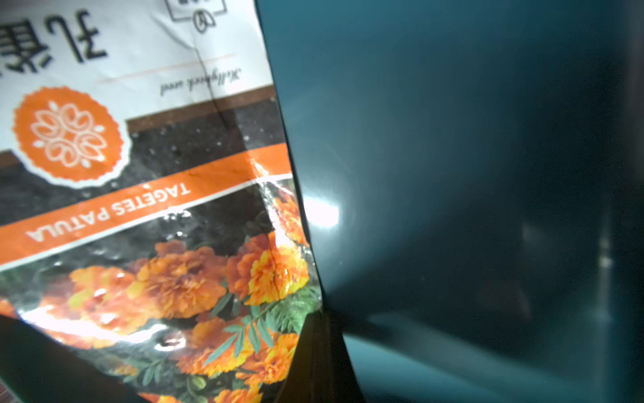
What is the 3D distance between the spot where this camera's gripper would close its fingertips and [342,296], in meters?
0.020

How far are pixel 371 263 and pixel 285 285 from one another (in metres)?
0.032

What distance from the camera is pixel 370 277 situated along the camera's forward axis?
0.264 feet

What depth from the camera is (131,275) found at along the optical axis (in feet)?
0.235

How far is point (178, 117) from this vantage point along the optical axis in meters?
0.061

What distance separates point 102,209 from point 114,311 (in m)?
0.033

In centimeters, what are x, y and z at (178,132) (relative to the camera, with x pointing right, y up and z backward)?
(-3.8, 1.7, -6.2)

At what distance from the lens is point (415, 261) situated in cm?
7.4

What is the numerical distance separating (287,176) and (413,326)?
0.069 metres

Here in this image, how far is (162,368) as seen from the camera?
8.3cm

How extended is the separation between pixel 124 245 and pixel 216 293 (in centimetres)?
3.1

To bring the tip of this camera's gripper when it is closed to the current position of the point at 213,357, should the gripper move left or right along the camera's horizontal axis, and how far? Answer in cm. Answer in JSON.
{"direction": "left", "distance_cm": 4.0}

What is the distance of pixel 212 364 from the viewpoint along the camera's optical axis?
3.38 inches

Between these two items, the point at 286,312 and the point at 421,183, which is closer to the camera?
the point at 421,183

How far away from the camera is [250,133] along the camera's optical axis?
6.5 cm

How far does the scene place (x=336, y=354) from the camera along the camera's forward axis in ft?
0.234

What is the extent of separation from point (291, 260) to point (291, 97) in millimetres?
50

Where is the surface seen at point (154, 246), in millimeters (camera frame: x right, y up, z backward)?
(-52, -14, -71)

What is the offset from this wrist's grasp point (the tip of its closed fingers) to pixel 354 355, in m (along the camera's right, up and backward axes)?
(0.015, -0.014, -0.004)

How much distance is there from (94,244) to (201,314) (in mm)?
38

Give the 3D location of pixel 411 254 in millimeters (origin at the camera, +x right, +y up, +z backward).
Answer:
(31, -17, -74)

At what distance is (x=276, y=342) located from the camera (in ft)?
0.284

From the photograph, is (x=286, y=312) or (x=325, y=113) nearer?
(x=325, y=113)

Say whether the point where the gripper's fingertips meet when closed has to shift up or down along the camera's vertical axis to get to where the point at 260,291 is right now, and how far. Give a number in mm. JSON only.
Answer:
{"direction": "up", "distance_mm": 19}
